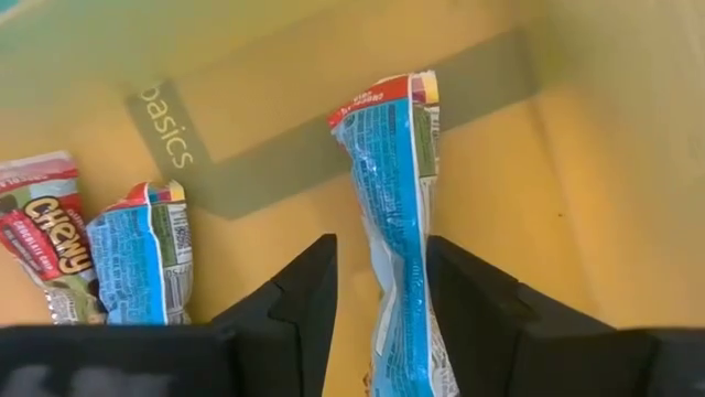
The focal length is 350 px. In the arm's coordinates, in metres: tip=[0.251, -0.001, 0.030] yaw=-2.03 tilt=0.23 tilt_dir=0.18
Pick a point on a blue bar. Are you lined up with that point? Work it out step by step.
Blue bar: pixel (392, 221)
Going straight down, the gripper lands at: (388, 243)
Offset right in the picture ≈ 0.001 m
Offset up in the picture ≈ 0.007 m
Picture right, in the arm's axes = (cos(yaw), sin(yaw)) = (cos(-2.03), sin(-2.03)) = (-0.443, -0.896)
Picture up, in the arm's axes = (-sin(yaw), cos(yaw)) = (0.896, -0.443)
Move = offset right × picture right + offset up × picture up = 0.001 × (-0.443, -0.896) + 0.007 × (0.896, -0.443) = (0.006, -0.004) m
Goal = tip + move = (0.251, -0.001) + (0.006, -0.004) = (0.257, -0.005) m
Distance to move = √(0.006² + (-0.004)²) = 0.007 m
Lined up (within 0.02 m)? 0.007 < 0.02, so yes
